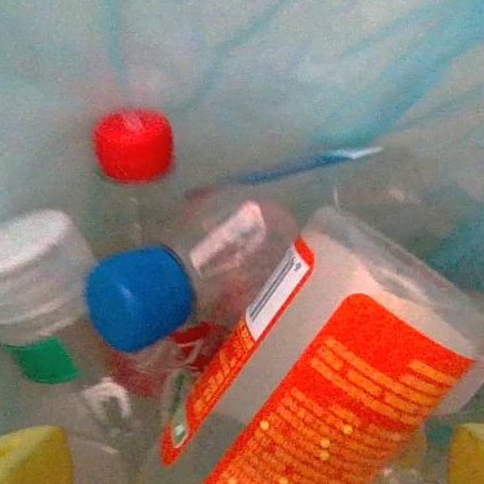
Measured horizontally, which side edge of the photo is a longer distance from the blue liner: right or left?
Left
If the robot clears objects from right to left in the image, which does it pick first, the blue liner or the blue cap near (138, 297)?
The blue liner
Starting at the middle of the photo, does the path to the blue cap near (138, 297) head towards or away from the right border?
Away from
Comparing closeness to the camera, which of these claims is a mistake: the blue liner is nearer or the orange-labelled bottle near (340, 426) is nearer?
The blue liner is nearer
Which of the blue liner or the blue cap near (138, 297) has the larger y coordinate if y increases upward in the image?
The blue liner
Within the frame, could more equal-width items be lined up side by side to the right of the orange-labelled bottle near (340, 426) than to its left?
No
